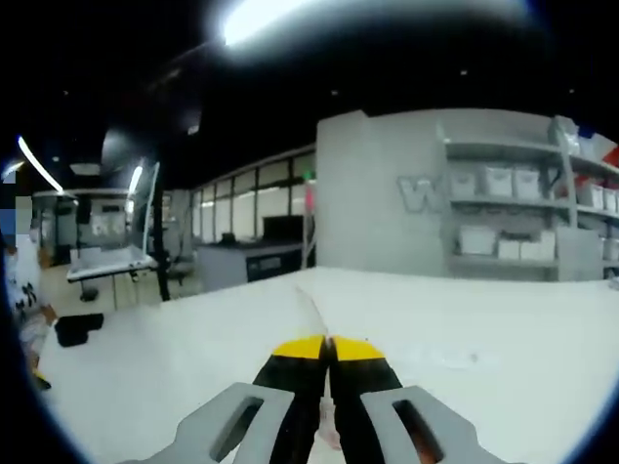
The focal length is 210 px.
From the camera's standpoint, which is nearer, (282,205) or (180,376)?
(180,376)

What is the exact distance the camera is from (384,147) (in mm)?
2276

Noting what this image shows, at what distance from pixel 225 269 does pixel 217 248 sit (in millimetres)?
260

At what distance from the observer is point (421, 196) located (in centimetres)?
201.7

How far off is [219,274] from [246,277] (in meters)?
0.409

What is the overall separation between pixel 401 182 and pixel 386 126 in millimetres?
781

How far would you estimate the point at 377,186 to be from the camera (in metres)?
2.339

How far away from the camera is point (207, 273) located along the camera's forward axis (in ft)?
7.422

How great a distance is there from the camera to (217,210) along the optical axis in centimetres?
512.8

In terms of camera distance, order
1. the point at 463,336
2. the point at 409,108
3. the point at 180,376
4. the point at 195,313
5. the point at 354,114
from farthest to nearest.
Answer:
the point at 354,114 → the point at 409,108 → the point at 195,313 → the point at 463,336 → the point at 180,376

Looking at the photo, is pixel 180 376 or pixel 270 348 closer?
pixel 180 376

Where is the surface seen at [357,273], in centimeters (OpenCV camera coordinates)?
(22.7, 19.3, 94.3)

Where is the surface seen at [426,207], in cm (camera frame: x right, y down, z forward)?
(126.2, -27.7, 198.9)

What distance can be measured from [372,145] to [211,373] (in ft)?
8.793

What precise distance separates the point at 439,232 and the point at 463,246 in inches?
12.25

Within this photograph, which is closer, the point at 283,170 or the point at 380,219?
the point at 380,219

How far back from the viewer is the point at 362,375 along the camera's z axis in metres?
0.069

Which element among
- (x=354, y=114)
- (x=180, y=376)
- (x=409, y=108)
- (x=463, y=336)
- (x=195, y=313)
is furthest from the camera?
(x=354, y=114)

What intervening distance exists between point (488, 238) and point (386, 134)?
5.616ft

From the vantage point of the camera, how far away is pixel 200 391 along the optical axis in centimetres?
18.5

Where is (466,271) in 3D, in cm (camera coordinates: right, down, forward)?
(163.3, 39.5, 168.6)

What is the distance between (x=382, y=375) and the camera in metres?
0.067

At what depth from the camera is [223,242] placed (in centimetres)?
247.6
